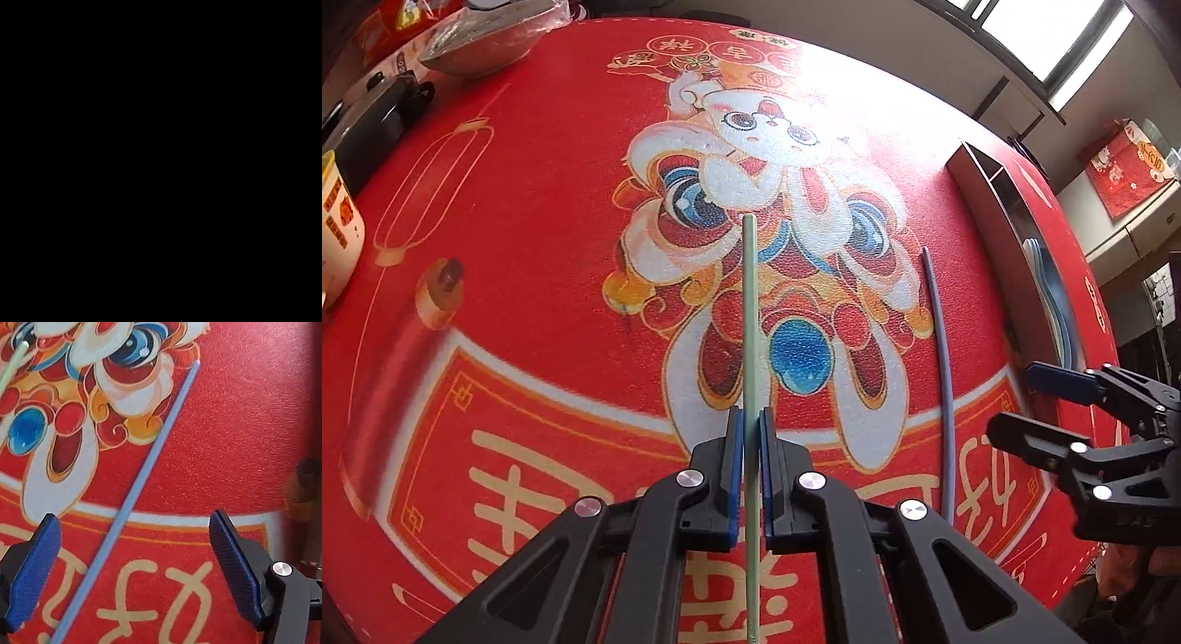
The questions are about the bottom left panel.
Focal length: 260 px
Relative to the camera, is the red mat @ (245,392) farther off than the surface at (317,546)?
Yes
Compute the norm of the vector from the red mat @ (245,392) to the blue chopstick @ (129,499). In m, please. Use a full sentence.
The 3D distance between the red mat @ (245,392) and the blue chopstick @ (129,499) comes to 0.109 metres.
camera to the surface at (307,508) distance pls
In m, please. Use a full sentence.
Relative to the camera, the surface at (307,508) sits at a depth of 0.157 metres.
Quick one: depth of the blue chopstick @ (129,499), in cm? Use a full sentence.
The blue chopstick @ (129,499) lies at roughly 16.4 centimetres from the camera.
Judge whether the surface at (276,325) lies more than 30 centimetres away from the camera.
No
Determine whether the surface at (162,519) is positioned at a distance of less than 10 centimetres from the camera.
No
